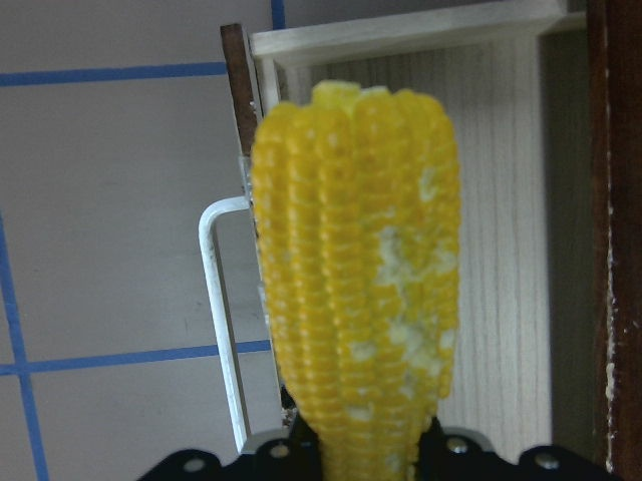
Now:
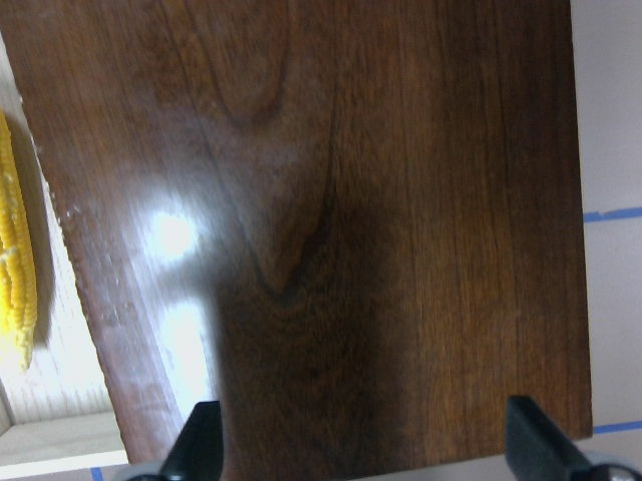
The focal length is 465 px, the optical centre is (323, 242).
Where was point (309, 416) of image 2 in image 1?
out of view
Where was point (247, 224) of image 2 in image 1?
out of view
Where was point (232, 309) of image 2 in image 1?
out of view
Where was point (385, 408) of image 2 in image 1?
out of view
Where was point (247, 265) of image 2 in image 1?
out of view
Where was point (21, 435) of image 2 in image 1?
out of view
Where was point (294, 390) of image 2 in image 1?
out of view
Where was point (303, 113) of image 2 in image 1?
out of view
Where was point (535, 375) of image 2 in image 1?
out of view
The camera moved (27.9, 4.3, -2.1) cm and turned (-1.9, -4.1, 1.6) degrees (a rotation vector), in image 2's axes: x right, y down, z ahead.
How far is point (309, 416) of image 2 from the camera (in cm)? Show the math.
In image 1: out of view, so can't triangulate
Depth ≈ 25.6 cm
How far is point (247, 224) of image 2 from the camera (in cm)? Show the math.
In image 1: out of view, so can't triangulate
Depth ≈ 23.1 cm
